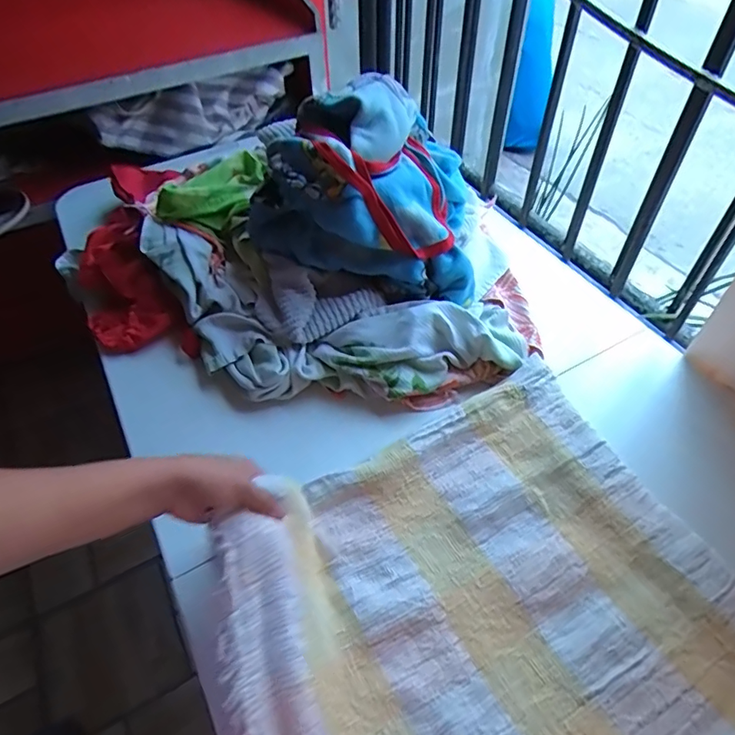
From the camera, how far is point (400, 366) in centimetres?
69.3

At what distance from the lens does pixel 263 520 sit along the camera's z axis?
490 millimetres

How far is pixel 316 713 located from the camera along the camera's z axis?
450mm

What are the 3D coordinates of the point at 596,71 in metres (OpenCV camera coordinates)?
(0.673, -0.870, 1.507)

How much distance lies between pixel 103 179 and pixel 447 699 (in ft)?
3.769

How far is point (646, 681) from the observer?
480 millimetres

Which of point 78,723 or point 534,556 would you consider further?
point 78,723

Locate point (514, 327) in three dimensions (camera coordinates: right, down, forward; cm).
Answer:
(22.0, -6.0, 76.6)

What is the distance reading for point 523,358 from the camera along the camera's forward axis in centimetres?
71.6

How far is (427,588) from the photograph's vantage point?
0.531 m

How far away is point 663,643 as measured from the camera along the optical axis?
498 mm

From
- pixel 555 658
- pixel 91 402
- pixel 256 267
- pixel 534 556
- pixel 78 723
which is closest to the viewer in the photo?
pixel 555 658

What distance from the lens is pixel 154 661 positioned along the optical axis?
1.157 m

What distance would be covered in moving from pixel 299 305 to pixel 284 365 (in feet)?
0.278

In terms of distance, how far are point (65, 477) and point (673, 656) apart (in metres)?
0.571

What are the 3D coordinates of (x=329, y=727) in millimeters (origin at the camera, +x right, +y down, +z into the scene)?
(-34, 321, 456)

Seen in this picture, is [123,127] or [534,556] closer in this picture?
[534,556]

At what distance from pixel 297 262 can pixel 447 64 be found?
0.704 metres

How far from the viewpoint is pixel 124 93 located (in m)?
1.070

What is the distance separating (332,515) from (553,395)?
328mm

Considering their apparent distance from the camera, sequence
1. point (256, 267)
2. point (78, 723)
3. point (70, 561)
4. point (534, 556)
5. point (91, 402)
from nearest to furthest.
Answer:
point (534, 556), point (256, 267), point (78, 723), point (70, 561), point (91, 402)

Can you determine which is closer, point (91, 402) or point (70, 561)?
point (70, 561)

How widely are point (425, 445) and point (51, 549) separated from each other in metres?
0.391
